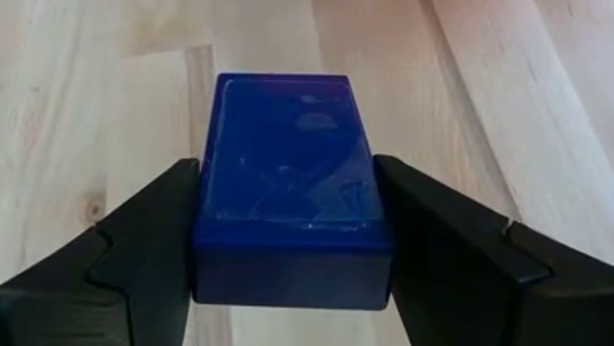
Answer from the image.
gripper to the navy block move?? left right up down fwd back
In inches, please. Leave out the unit. Use signs: + is right and down and forward.
Answer:
[-0.1, -0.3, -0.5]
